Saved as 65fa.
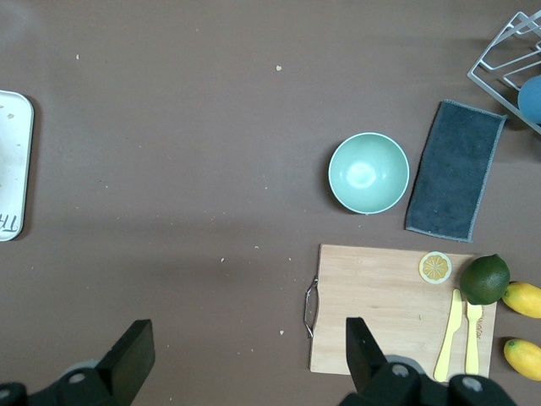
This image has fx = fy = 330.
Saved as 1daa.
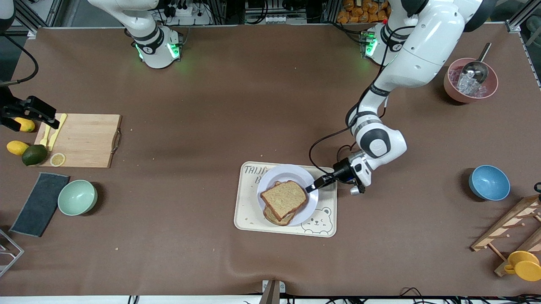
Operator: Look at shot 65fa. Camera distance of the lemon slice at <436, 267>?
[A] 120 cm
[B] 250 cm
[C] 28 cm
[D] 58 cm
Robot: D
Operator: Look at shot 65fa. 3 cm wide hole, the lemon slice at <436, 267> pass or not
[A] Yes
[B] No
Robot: B
